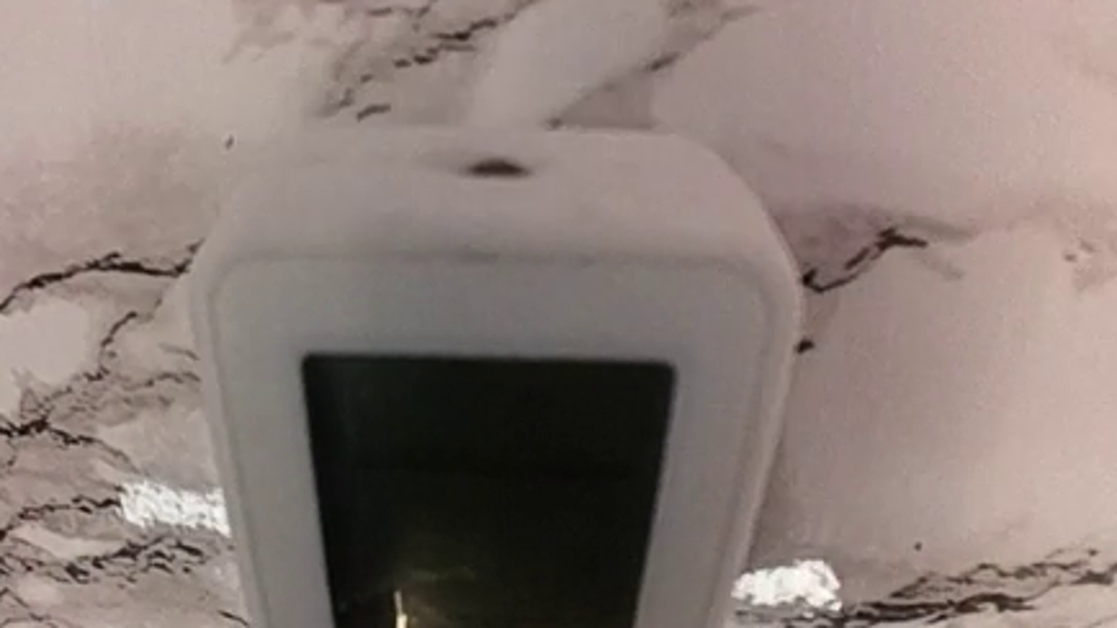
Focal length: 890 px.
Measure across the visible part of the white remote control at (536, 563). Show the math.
Physical size ≈ 3.7 cm
Opposite edges: (240, 563), (742, 563)
Apparent size = 742 - 240 = 502 px
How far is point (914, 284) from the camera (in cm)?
8.8
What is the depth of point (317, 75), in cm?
9.6
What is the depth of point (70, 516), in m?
0.131
